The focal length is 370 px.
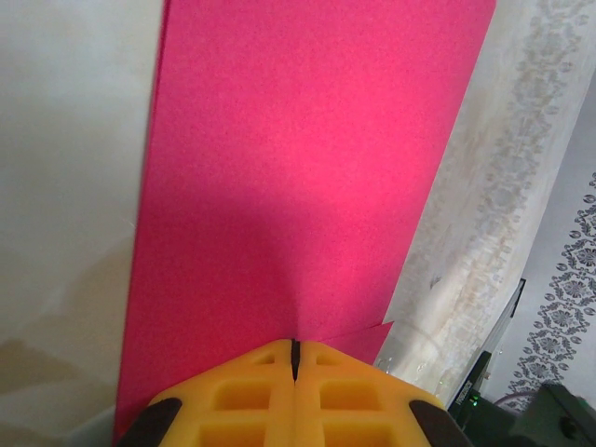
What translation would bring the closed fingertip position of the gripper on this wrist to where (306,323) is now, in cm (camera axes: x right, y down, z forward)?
(0.3, -0.8, 0.4)

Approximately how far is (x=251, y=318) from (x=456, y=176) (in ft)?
0.395

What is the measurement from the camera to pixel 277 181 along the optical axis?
7.2cm

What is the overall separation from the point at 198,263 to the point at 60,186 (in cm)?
2.5

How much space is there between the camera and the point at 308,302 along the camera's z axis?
0.095 meters

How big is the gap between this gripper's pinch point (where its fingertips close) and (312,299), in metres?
0.016

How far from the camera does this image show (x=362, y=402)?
0.237 ft

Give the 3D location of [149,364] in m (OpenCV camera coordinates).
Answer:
(-0.025, 0.024, 0.063)

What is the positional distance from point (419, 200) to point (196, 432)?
0.106 metres

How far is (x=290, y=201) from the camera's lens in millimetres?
76

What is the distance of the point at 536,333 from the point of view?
0.642 meters

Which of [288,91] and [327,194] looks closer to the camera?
[288,91]

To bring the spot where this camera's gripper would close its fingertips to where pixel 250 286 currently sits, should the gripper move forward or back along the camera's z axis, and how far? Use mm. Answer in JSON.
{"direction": "back", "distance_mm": 18}

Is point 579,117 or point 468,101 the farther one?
point 579,117

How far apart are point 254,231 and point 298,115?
0.024 m

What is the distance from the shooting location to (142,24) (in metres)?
0.045

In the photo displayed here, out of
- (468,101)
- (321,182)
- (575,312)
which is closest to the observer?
(321,182)

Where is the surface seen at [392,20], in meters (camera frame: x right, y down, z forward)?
(0.023, -0.048, 0.084)

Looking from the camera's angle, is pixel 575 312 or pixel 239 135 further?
pixel 575 312

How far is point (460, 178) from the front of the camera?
164 millimetres

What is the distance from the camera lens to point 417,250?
15.0 centimetres

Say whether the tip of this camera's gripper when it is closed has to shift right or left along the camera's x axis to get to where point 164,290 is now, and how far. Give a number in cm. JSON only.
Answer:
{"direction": "left", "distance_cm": 2.2}

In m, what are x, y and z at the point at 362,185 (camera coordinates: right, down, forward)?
(0.019, -0.011, 0.097)

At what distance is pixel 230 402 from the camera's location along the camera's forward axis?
0.073 m

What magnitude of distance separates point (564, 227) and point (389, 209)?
59.9cm

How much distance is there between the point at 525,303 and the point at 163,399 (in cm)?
72.9

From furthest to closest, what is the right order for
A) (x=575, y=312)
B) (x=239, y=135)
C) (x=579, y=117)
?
(x=575, y=312) > (x=579, y=117) > (x=239, y=135)
